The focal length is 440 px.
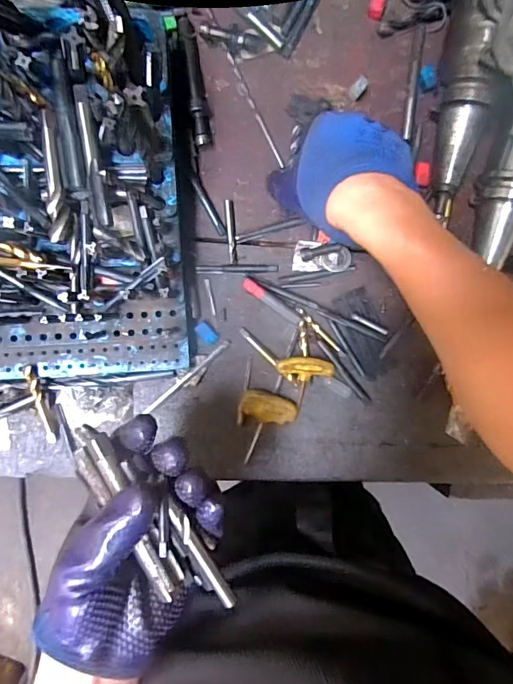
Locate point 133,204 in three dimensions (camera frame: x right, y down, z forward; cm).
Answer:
(-10.1, -11.2, 35.7)

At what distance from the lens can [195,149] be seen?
1.356 ft

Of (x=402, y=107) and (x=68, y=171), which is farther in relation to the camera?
(x=402, y=107)

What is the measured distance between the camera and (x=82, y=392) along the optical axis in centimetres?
42.2

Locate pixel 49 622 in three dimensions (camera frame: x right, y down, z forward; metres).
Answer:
(-0.119, 0.161, 0.251)

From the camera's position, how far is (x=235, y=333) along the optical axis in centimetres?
44.1

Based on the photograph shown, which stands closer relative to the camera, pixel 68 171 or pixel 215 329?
pixel 68 171

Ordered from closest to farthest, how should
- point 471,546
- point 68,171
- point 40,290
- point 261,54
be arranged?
point 68,171 → point 40,290 → point 261,54 → point 471,546

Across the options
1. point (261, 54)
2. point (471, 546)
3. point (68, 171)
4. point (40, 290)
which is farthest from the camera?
point (471, 546)

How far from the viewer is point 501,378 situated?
0.916ft

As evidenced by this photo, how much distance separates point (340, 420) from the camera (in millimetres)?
453

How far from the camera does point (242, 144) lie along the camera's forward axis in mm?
424

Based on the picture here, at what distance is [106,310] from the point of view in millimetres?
383

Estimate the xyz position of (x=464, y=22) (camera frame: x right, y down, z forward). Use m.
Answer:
(0.182, -0.280, 0.382)

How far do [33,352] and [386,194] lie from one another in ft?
1.086

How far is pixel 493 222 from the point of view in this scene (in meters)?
0.415

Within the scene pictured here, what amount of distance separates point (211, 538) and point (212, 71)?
0.406 meters

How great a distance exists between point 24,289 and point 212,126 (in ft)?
0.756

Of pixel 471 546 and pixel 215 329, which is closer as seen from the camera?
pixel 215 329

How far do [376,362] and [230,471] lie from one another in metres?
0.188

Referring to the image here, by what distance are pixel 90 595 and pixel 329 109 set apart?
43.4 cm

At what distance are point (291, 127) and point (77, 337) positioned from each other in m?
0.285

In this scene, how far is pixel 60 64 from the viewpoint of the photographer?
13.09 inches
